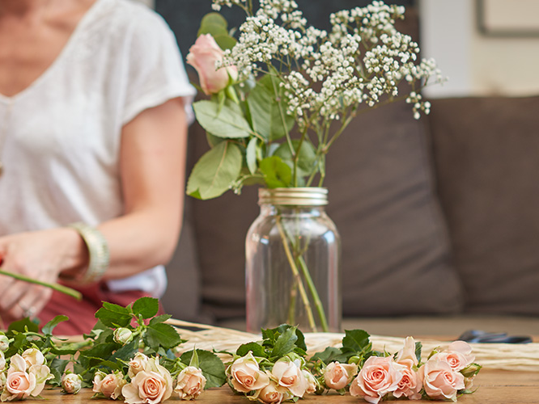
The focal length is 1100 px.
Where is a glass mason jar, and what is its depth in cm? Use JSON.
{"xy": [292, 262], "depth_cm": 118.4}
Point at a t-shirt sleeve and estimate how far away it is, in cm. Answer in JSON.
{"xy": [154, 68], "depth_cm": 172.4}
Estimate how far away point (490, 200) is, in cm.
216.0
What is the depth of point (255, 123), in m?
1.171
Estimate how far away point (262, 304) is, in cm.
119.7
